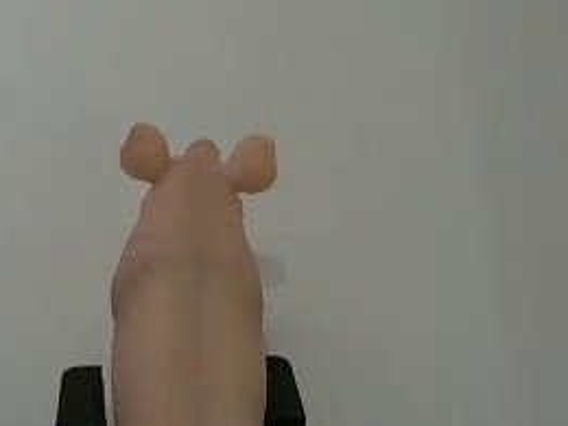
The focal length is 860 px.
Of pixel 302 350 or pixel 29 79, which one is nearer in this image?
pixel 302 350

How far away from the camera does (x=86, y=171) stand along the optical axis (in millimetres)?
223

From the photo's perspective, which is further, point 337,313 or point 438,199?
point 438,199

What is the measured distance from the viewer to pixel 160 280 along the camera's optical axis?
0.523 ft

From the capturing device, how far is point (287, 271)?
0.219 metres

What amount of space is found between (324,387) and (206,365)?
0.189 ft

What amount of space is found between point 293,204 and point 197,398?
89mm

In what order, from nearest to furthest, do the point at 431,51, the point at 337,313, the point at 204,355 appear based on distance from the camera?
the point at 204,355, the point at 337,313, the point at 431,51

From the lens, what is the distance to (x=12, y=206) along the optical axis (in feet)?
0.697

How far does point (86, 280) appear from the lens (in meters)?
0.206

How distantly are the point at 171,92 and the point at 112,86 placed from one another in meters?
0.017

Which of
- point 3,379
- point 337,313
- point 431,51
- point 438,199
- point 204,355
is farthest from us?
point 431,51

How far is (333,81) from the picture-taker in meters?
0.256

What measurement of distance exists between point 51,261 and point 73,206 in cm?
1.7

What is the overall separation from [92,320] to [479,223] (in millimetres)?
105

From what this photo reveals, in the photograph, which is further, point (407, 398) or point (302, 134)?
point (302, 134)

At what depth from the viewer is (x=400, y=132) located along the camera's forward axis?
25.0cm

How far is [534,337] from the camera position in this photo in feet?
0.729

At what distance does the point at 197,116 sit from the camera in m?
0.239

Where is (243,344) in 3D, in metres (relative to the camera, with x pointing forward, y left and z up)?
(0.158, 0.008, -0.024)

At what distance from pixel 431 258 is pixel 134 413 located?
0.345ft

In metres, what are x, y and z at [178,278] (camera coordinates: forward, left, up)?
(0.160, 0.020, -0.012)

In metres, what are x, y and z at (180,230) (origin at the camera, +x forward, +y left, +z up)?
(0.166, 0.020, -0.003)
